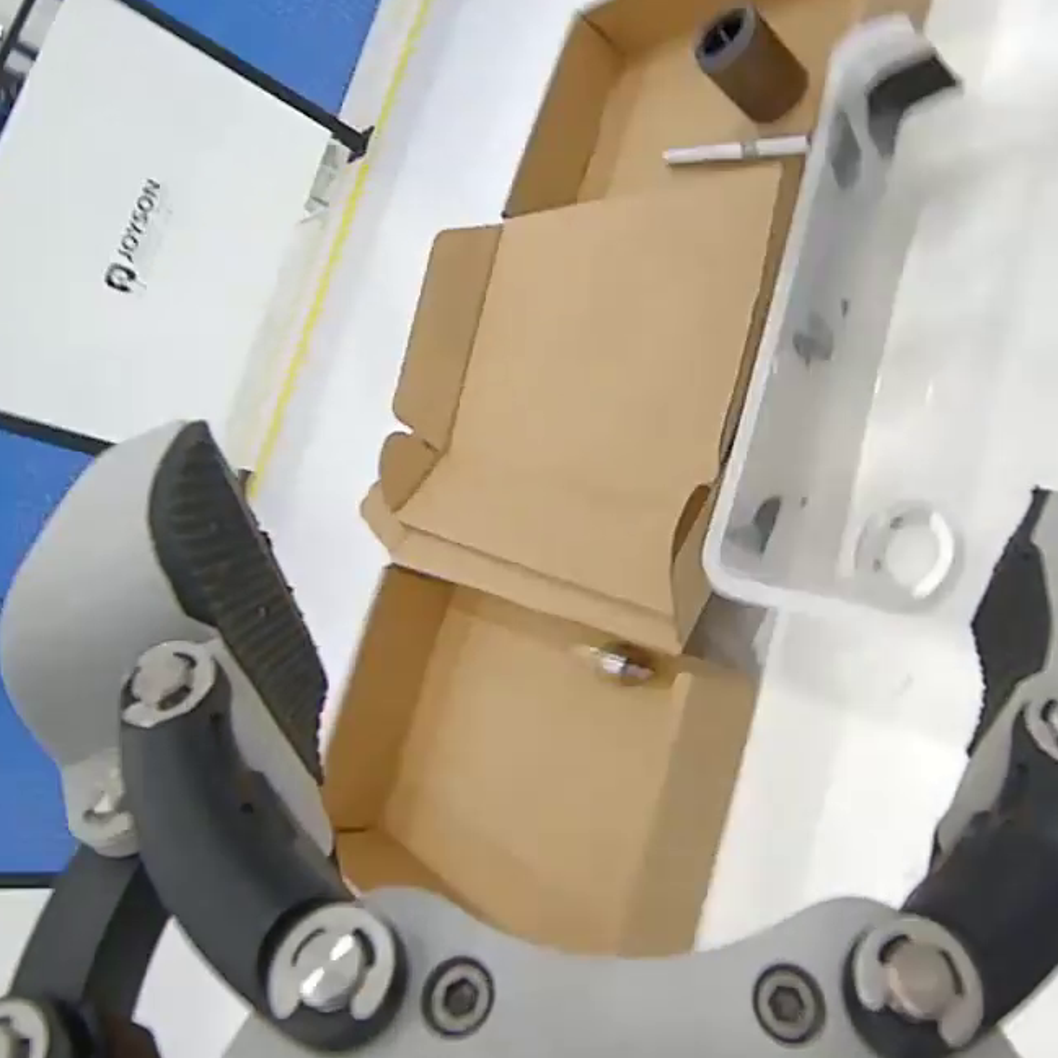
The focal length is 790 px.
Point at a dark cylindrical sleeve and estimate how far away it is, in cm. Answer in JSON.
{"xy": [750, 61], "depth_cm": 51.9}
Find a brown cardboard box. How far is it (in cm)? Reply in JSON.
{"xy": [577, 346], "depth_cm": 55.2}
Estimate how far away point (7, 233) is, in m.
2.352
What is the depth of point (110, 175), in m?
2.529
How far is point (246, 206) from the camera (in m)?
2.867
